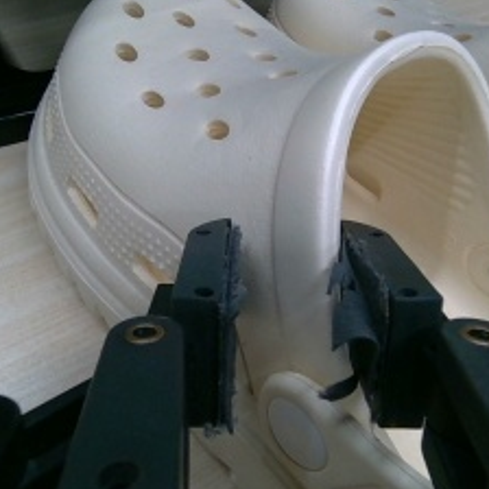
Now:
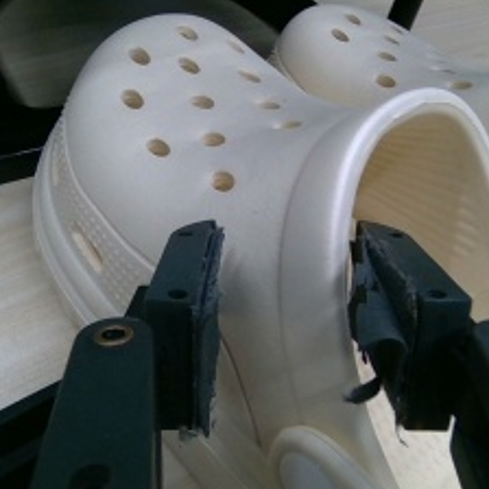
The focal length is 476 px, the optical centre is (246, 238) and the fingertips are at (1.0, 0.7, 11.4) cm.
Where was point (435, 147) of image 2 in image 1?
[433, 96]
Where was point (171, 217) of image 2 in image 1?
[165, 165]
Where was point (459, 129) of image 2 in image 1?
[457, 76]
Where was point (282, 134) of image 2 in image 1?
[277, 82]
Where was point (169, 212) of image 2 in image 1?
[163, 161]
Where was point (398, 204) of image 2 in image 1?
[395, 157]
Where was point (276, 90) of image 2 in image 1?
[272, 44]
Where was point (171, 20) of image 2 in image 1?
out of view
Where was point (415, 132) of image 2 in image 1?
[413, 80]
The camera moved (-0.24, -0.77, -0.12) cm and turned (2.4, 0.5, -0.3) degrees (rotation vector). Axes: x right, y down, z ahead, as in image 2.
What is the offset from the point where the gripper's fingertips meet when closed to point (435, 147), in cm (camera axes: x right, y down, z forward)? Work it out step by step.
In image 1: (433, 96)
Lens distortion: small
With the camera's turn undone = (433, 96) rotated by (-2.4, -0.5, 0.3) degrees = (427, 119)
Disparity in y = 119 - 147 = -28 px
Pixels from centre = 119 - 238 = -119 px
Depth = (focal length * move down - pixels from centre * move ahead) / disparity = (476 * (-0.77) - (-119) * (-0.12)) / (-28) = (-366.52 - 14.28) / (-28) = -380.8 / (-28) = 13.6 cm
Right of the camera = (x - centre x) * depth / focal length = (435 - 246) * 13.6 / 476 = 5.4 cm
Down from the camera = (y - centre y) * depth / focal length = (147 - 238) * 13.6 / 476 = -2.6 cm
From the fingertips = (right, down, depth) - fingertips = (5.4, -2.6, 13.6) - (1.0, 0.7, 11.4) = (4.4, -3.3, 2.2) cm
Between the fingers? no
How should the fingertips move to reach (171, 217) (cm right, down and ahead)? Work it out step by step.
In image 1: (165, 165)
Lens distortion: small
With the camera's turn undone = (165, 165) rotated by (-2.4, -0.5, 0.3) degrees = (162, 185)
Disparity in y = 185 - 217 = -32 px
Pixels from centre = 185 - 238 = -53 px
Depth = (focal length * move down - pixels from centre * move ahead) / disparity = (476 * (-0.77) - (-53) * (-0.12)) / (-32) = (-366.52 - 6.36) / (-32) = -372.88 / (-32) = 11.7 cm
Right of the camera = (x - centre x) * depth / focal length = (171 - 246) * 11.7 / 476 = -1.8 cm
Down from the camera = (y - centre y) * depth / focal length = (217 - 238) * 11.7 / 476 = -0.5 cm
From the fingertips = (right, down, depth) - fingertips = (-1.8, -0.5, 11.7) - (1.0, 0.7, 11.4) = (-2.8, -1.2, 0.3) cm
Between the fingers? maybe
